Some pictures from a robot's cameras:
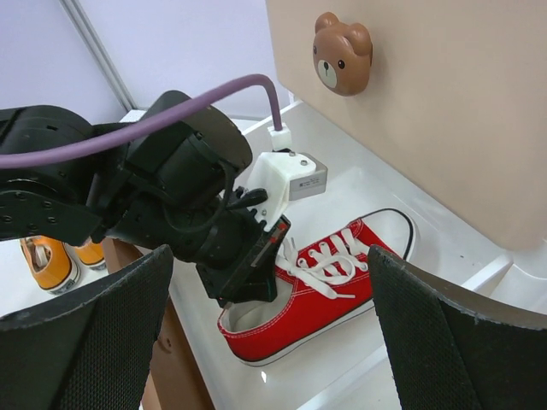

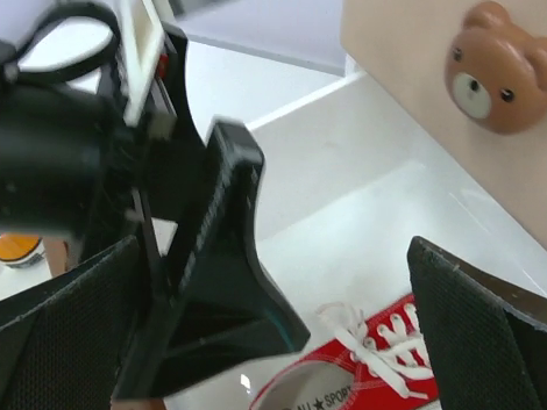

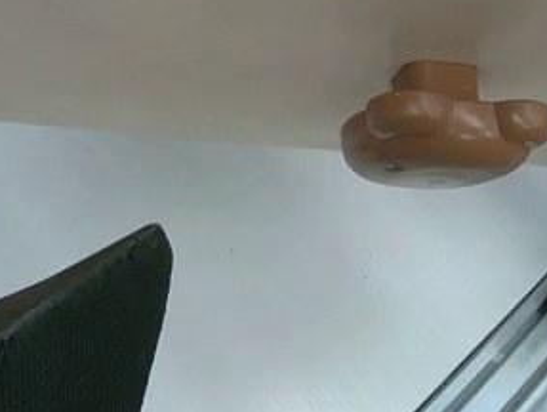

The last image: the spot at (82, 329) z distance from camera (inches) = 5
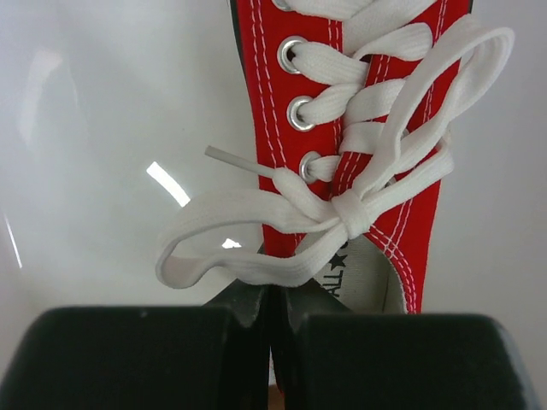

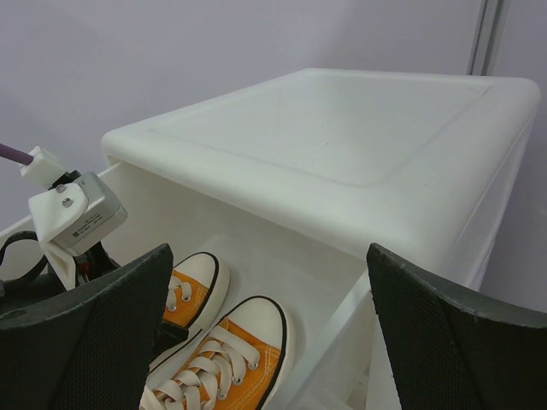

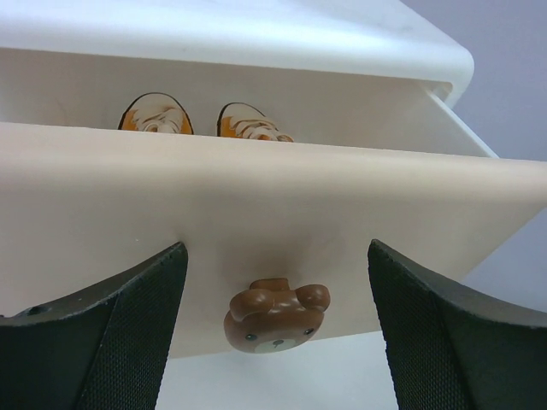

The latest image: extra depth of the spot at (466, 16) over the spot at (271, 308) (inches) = 11
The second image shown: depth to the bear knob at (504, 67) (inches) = 7
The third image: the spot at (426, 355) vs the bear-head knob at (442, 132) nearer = bear-head knob at (442, 132)
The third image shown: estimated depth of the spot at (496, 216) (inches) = 23
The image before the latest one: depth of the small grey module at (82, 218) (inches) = 8
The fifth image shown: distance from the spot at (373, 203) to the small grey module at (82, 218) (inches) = 7
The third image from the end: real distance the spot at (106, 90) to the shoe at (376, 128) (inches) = 6
